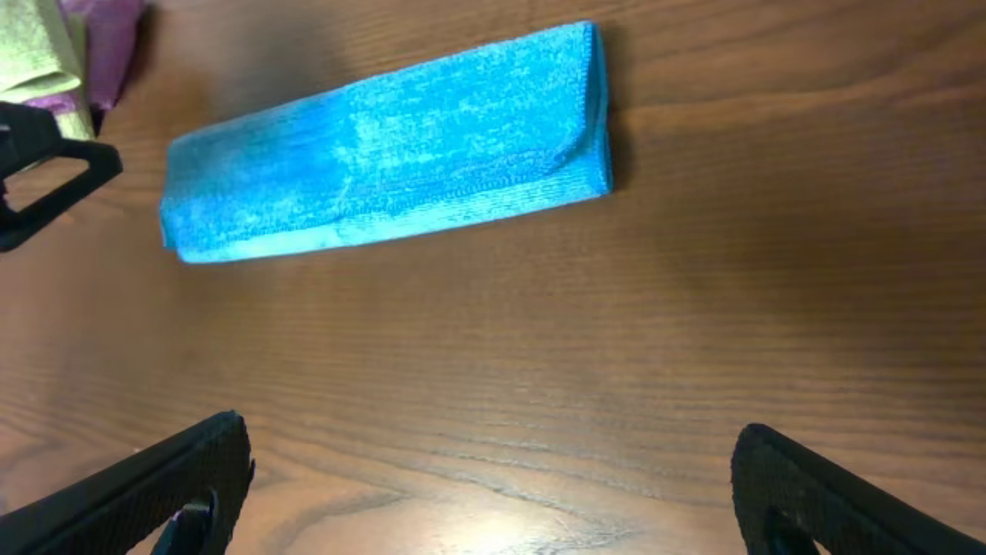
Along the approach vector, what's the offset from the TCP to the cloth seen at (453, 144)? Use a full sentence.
Counting only the direction the gripper points, the cloth seen at (453, 144) is ahead of the jaw tips by 0.201m.
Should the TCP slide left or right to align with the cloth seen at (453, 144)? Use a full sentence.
The side of the gripper that the cloth seen at (453, 144) is on is the left.
